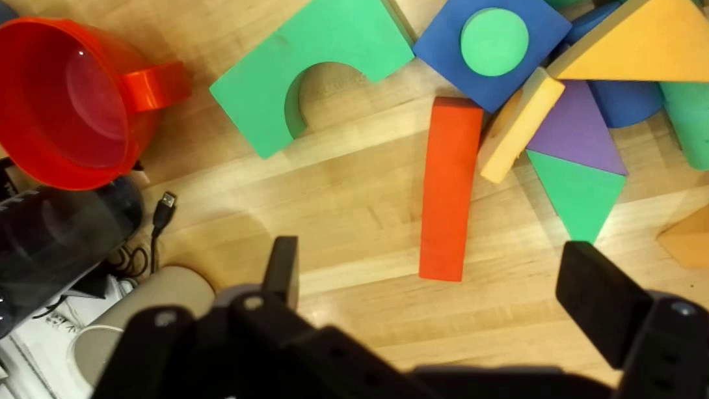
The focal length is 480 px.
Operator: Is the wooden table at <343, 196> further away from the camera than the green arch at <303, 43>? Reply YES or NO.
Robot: YES
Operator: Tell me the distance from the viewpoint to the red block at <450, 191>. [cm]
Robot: 37.9 cm
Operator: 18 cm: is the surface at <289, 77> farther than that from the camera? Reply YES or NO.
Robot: YES
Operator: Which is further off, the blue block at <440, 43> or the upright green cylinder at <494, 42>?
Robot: the blue block
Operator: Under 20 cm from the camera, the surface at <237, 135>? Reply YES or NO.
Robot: NO
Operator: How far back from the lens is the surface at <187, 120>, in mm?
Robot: 442 mm
